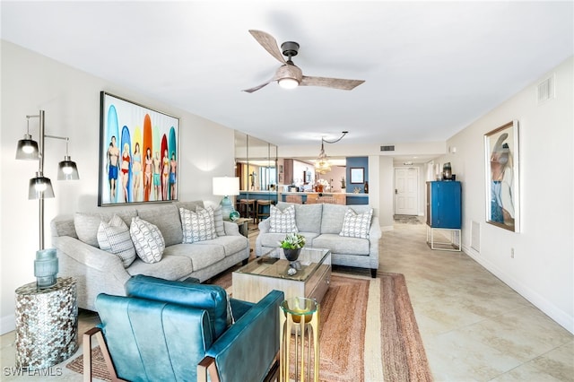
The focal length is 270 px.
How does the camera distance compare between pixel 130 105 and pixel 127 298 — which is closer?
pixel 127 298

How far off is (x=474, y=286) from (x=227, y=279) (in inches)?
124

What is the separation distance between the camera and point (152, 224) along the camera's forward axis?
3.09 metres

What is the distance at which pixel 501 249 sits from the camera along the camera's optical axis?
3.68m

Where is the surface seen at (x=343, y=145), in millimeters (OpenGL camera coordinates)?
(1577, 1254, -7527)

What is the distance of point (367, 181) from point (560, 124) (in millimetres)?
5232

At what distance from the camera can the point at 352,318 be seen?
2.56 meters

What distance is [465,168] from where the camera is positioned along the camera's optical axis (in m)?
5.14

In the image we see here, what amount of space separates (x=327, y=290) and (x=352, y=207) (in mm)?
1726

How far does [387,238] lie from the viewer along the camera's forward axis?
21.3 feet

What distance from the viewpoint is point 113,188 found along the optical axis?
3100 millimetres

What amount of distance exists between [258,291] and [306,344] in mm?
634

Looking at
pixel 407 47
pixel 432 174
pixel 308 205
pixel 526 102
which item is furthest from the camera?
pixel 432 174

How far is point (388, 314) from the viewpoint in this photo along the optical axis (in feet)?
8.74

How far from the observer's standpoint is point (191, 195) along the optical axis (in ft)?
14.5

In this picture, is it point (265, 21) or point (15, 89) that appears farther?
point (15, 89)

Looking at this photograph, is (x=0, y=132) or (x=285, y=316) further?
(x=0, y=132)

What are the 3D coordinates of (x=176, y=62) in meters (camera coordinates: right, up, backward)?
(-1.04, 1.21, -2.55)

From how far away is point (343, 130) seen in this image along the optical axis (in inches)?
221

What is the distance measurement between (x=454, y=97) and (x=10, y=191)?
15.7 ft

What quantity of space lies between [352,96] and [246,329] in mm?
3073

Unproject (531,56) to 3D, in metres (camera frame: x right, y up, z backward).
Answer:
(2.16, 1.19, -2.40)

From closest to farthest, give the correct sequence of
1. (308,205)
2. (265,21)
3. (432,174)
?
(265,21) < (308,205) < (432,174)
